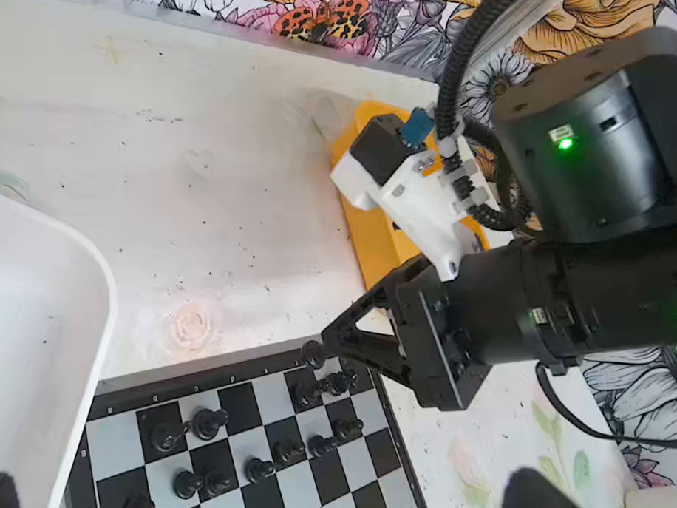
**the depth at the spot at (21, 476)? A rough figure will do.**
about 27cm

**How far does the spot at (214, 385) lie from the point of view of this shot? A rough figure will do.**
about 37cm

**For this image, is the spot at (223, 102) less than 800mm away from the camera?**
yes

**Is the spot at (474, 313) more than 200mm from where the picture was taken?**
yes

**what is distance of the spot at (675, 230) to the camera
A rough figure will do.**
about 22cm

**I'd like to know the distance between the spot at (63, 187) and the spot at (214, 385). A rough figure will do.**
about 19cm

